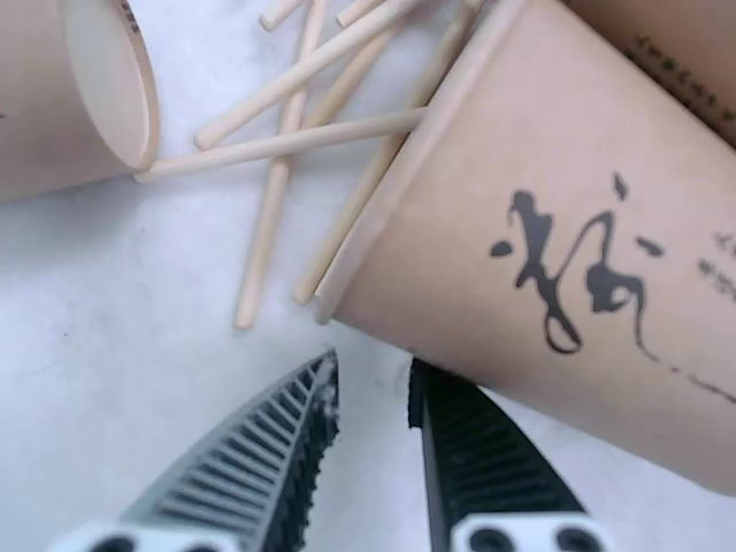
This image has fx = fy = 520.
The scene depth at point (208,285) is 16 cm.
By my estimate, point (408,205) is 9 cm from the camera.
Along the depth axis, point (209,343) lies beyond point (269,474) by 7 cm.
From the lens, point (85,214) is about 16 cm away.
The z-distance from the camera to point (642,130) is 9 cm.
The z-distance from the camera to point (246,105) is 15 cm.
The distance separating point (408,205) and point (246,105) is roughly 8 cm.
